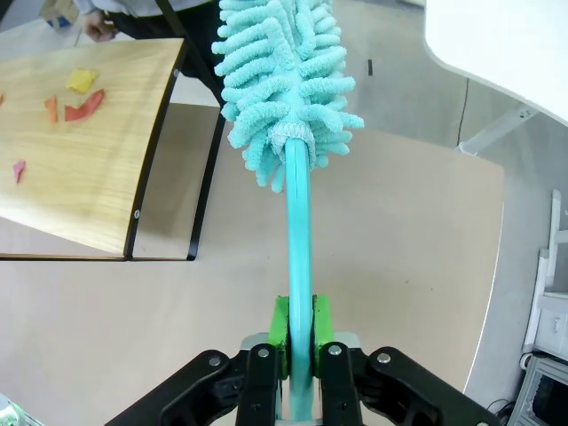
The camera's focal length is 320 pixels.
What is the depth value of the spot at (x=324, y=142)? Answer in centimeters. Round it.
14
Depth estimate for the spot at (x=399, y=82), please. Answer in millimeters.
1243
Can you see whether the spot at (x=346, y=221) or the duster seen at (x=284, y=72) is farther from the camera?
spot at (x=346, y=221)
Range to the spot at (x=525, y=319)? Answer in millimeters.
1002
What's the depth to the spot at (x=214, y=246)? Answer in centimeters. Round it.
40
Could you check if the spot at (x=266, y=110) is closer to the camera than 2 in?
no
